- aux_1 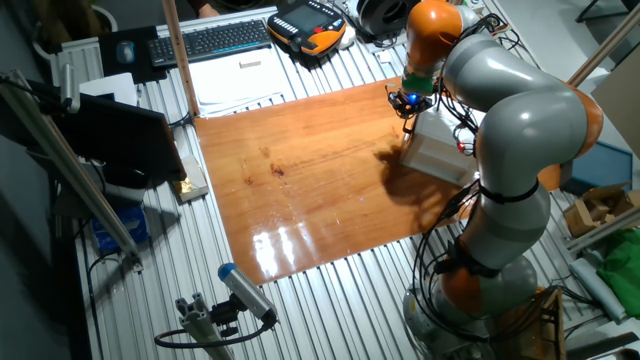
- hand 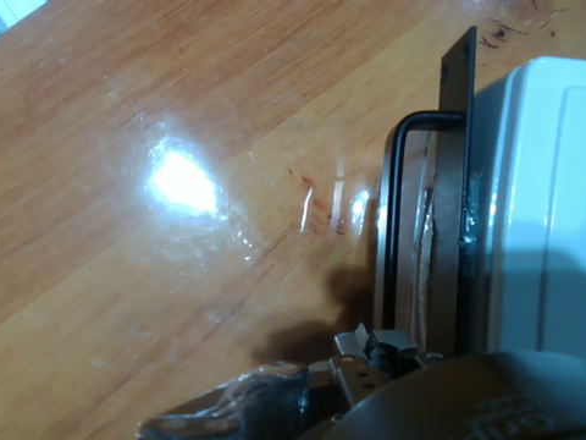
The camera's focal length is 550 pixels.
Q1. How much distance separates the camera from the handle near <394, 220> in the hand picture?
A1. roughly 24.3 centimeters

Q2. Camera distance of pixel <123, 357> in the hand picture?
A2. roughly 38.9 centimeters

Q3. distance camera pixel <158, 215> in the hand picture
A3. roughly 39.2 centimeters

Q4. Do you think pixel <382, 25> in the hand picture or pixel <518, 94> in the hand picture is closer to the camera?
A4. pixel <518, 94> in the hand picture

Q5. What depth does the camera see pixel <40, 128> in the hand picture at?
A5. roughly 38.6 centimeters

